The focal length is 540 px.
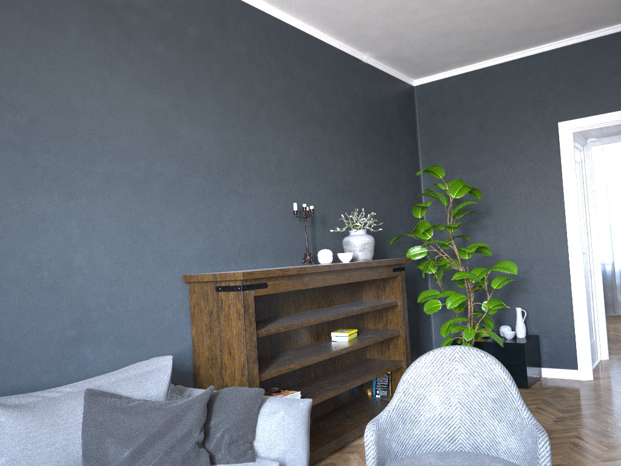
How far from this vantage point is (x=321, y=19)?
13.2ft

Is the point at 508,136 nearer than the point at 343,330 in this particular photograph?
No

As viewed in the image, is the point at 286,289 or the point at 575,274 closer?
the point at 286,289

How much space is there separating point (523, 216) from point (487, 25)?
1.74 m

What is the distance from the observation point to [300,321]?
10.4 feet

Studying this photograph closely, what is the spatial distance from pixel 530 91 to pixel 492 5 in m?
1.24

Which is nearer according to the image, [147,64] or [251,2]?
[147,64]

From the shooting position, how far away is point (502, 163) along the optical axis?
5.11 meters

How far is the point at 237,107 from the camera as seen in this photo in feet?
11.3

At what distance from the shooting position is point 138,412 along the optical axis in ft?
6.69

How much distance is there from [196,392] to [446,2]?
10.4 feet

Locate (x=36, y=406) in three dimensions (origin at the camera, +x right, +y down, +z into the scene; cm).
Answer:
(-101, 61, 198)

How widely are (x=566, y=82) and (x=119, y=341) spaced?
430 centimetres

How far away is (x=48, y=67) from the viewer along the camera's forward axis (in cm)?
246

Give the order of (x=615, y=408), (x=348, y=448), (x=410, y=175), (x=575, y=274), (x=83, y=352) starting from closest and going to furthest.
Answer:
(x=83, y=352), (x=348, y=448), (x=615, y=408), (x=575, y=274), (x=410, y=175)

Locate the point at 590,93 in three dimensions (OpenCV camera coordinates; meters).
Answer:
(2.43, -1.28, 4.66)

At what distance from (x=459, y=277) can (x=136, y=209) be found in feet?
7.96

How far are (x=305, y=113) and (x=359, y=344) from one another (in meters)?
1.75

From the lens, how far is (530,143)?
16.3 ft

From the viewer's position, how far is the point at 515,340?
15.3 feet

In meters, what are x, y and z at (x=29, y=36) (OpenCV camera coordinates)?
(-1.25, -0.91, 2.39)

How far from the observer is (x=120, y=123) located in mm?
2739

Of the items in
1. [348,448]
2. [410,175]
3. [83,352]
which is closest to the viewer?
[83,352]
